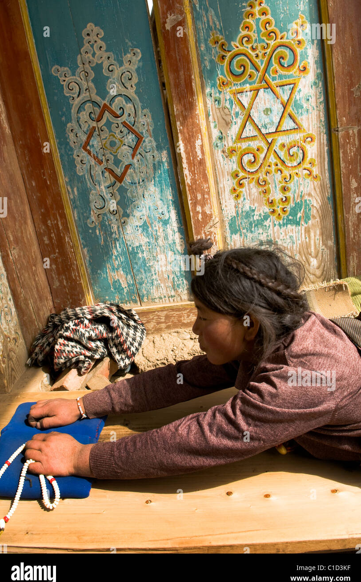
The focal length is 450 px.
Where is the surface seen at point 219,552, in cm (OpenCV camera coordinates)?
(12, 83, 145)

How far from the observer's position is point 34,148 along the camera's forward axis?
3.12m

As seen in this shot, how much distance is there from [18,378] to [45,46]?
2184 millimetres

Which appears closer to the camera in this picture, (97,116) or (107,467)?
(107,467)

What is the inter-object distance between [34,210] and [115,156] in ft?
2.32

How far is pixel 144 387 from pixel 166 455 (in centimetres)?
49

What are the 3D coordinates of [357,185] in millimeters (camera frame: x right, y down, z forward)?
(1245, -744, 3174)

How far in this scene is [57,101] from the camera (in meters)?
3.09

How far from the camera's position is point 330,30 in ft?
9.49

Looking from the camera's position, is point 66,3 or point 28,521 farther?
point 66,3

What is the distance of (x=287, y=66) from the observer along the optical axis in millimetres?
2982

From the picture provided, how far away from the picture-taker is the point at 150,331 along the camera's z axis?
138 inches

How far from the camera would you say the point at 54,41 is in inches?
117

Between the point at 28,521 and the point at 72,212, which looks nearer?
the point at 28,521

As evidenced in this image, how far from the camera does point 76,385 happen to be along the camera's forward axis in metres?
2.86

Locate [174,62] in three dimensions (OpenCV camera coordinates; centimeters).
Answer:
(-4, -149, 294)

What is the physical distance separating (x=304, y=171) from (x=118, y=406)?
212 cm

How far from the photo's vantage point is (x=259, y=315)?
1547 millimetres

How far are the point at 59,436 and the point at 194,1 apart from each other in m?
2.73

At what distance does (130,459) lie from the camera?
5.26ft

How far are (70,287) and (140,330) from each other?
628mm
